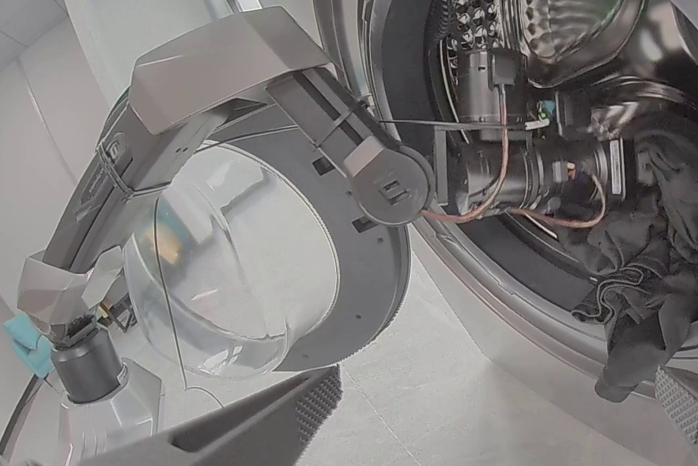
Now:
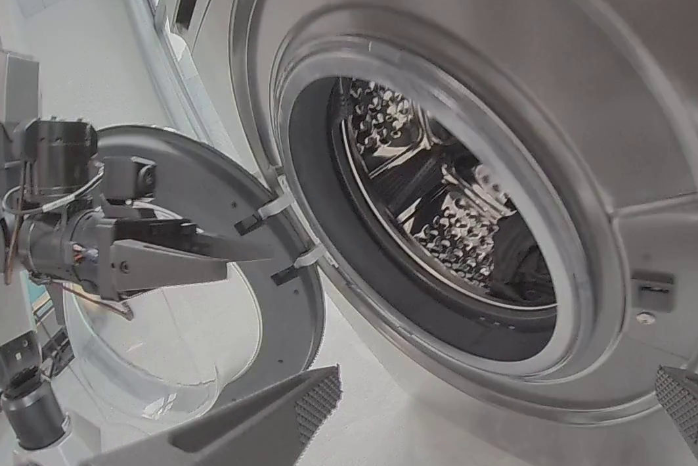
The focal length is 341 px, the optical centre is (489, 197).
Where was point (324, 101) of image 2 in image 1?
[425, 7]
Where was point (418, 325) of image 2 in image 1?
[521, 282]
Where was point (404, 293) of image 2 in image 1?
[505, 245]
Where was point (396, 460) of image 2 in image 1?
[469, 426]
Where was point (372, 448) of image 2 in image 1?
[445, 411]
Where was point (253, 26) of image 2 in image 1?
out of view
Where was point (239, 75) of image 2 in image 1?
out of view
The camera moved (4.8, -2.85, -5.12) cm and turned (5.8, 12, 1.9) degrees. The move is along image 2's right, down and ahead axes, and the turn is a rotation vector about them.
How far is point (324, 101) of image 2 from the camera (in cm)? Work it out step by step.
Same point in image 1: (425, 7)
Lens distortion: too large to triangulate
Depth by eye ≈ 27.5 cm
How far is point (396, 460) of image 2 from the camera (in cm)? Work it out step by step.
Same point in image 1: (469, 426)
Lens distortion: too large to triangulate
Depth by eye ≈ 53.1 cm
